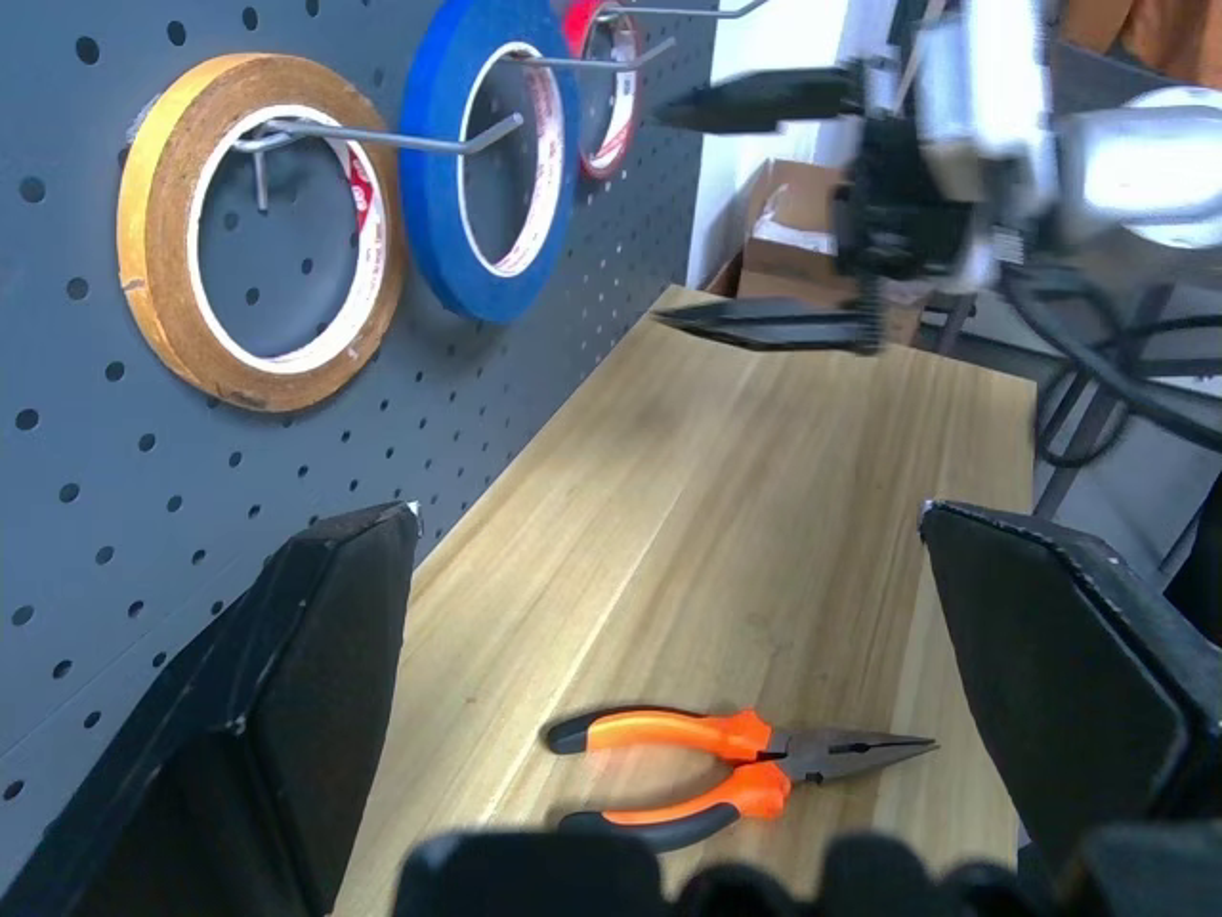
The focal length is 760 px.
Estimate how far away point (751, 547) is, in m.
0.41
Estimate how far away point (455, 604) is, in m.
0.36
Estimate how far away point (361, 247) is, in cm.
26.0
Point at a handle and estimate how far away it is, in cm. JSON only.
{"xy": [739, 736], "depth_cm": 30.5}
